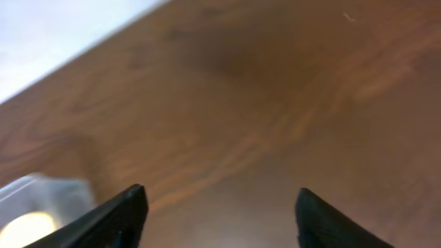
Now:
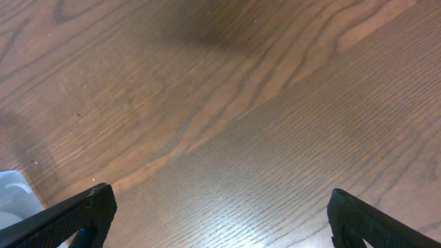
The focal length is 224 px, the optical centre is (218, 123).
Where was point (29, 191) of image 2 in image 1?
[90, 200]
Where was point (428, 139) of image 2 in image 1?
[431, 180]
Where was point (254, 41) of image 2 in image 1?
[281, 92]
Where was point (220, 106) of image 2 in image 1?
[252, 141]
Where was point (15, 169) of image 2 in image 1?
[81, 180]
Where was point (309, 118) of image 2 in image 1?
[325, 155]
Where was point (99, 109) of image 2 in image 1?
[154, 137]
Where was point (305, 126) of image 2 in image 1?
[322, 161]
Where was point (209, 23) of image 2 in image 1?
[246, 76]
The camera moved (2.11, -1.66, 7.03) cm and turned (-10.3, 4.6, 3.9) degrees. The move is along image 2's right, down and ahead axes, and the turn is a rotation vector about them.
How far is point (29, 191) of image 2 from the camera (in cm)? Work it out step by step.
Match in image 1: (90, 200)
Lens distortion: small
Without the rotation = (90, 200) rotated by (10.3, -4.6, -3.9) degrees = (76, 169)
Parallax in x = 76 - 29 = 47 px
Pixels from centre = 76 - 218 = -142 px
Depth = (focal length · move right - pixels from centre · move ahead) / parallax = (224 · 2.11 - (-142) · 7.03) / 47 = (472.64 - (-998.26)) / 47 = 1470.9 / 47 = 31.3 cm
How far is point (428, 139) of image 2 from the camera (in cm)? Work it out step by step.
Match in image 1: (431, 180)
Lens distortion: small
Without the rotation = (431, 180) rotated by (10.3, -4.6, -3.9) degrees = (397, 124)
Parallax in x = 397 - 428 = -31 px
Pixels from centre = 397 - 218 = 179 px
Depth = (focal length · move right - pixels from centre · move ahead) / parallax = (224 · 2.11 - 179 · 7.03) / (-31) = (472.64 - 1258.37) / (-31) = -785.73 / (-31) = 25.3 cm
